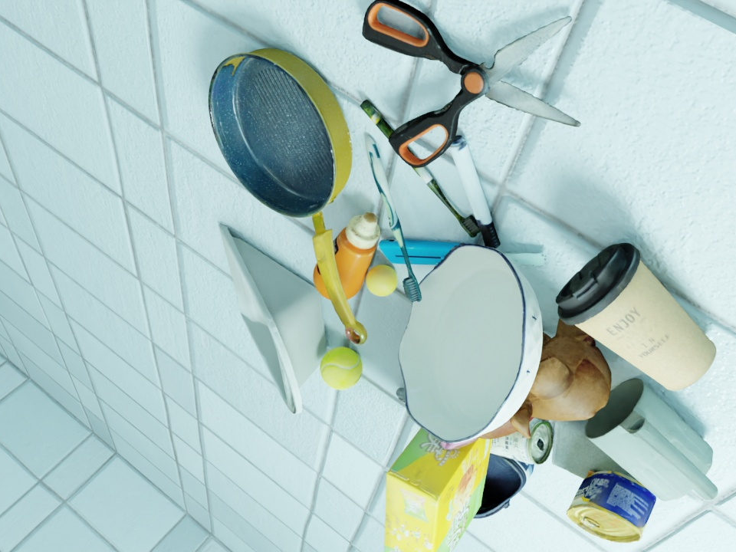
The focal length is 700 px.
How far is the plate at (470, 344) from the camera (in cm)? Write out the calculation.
Opposite edges: (468, 245), (468, 441)
Actual span parallel to the image plane ≈ 20.4 cm
Span in pixels = 441 - 245 = 196 px
Distance = focal length * actual span / span in pixels = 700 * 20.4 / 196 = 72.9 cm
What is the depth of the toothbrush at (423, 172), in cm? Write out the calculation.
Opposite edges: (363, 99), (478, 234)
Actual span parallel to the image plane ≈ 18.7 cm
Span in pixels = sqrt((478 - 363)^2 + (234 - 99)^2) = 177 px
Distance = focal length * actual span / span in pixels = 700 * 18.7 / 177 = 74.0 cm
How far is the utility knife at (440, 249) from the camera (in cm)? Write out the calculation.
Opposite edges: (381, 252), (542, 253)
Actual span parallel to the image plane ≈ 18.0 cm
Span in pixels = sqrt((542 - 381)^2 + (253 - 252)^2) = 161 px
Distance = focal length * actual span / span in pixels = 700 * 18.0 / 161 = 78.3 cm
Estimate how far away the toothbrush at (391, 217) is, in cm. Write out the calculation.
Opposite edges: (366, 134), (416, 301)
Actual span parallel to the image plane ≈ 19.2 cm
Span in pixels = sqrt((416 - 366)^2 + (301 - 134)^2) = 174 px
Distance = focal length * actual span / span in pixels = 700 * 19.2 / 174 = 77.2 cm
